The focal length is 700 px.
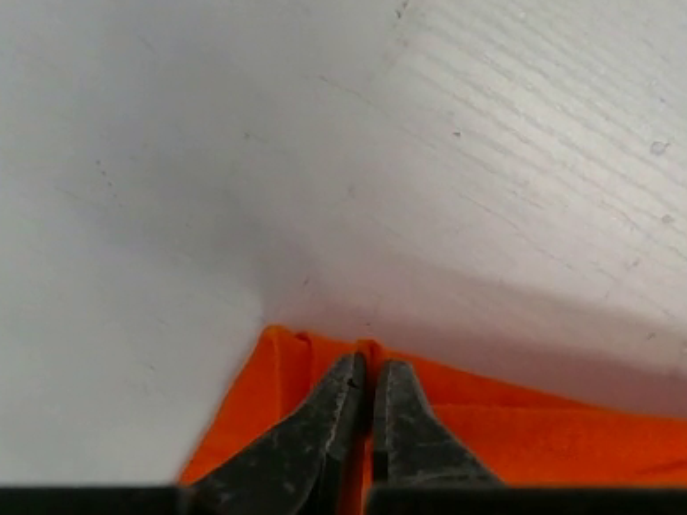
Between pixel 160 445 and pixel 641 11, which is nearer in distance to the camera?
pixel 641 11

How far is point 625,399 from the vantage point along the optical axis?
193mm

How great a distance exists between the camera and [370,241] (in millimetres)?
185

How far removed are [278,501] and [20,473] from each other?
0.164m

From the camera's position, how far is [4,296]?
193 mm

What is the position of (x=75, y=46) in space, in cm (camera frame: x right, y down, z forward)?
(-6.5, -5.1, 17.6)

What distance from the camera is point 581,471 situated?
0.649 ft

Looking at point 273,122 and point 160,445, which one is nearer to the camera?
point 273,122

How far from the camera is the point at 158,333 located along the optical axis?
194 millimetres

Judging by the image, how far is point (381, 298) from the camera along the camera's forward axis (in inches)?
7.42

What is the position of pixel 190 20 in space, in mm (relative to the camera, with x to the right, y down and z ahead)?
(-36, -57, 173)

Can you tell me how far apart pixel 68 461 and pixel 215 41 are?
0.413ft

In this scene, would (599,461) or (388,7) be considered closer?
(388,7)

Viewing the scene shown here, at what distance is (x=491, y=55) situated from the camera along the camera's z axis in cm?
17.1

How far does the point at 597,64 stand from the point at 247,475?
0.136m

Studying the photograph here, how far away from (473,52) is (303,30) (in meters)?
0.042

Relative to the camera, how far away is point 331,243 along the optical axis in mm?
185

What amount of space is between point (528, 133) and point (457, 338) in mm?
58

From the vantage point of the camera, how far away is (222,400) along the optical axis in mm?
198

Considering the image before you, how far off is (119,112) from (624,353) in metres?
0.149

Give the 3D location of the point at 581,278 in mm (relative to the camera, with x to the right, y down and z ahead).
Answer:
(65, 6, 185)
